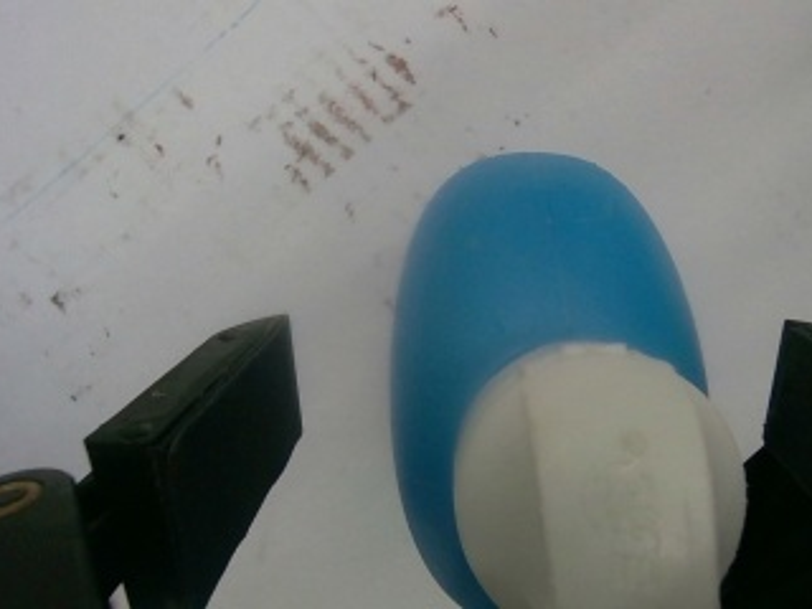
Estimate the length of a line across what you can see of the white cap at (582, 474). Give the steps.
Real span ≈ 3.1 cm
Edge pixels: (455, 474), (742, 474)
Span in the image = 742 − 455 = 287 px
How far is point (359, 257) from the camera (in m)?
0.24
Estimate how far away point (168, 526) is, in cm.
6.1
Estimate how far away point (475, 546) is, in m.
0.06
